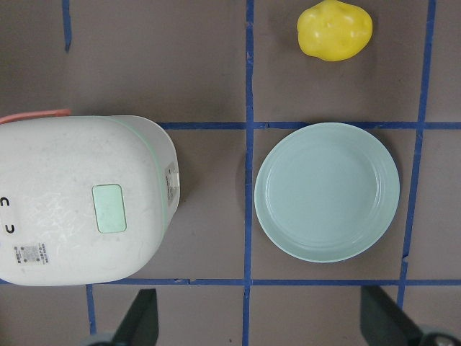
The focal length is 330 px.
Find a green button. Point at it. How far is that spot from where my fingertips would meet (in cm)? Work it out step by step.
Where the fingertips would meet: at (257, 296), depth ≈ 16.0 cm
Green button: at (108, 197), depth ≈ 30.1 cm
Ahead = object depth - fingertip depth = 30.1 - 16.0 = 14.1 cm
Right of the fingertips ≈ -12.5 cm
Down from the fingertips ≈ -3.6 cm
Distance = √(ahead² + right² + down²) = √(14.1² + (-12.5)² + (-3.6)²) = 19.2 cm
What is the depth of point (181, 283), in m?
0.522
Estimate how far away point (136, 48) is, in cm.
45.4
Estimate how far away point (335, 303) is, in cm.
52.7
